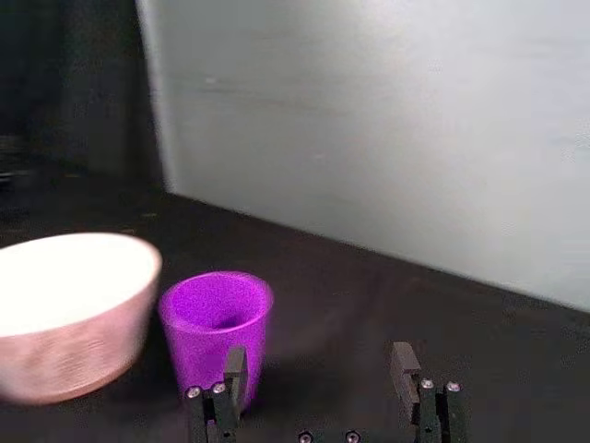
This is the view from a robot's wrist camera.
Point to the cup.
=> (x=216, y=317)
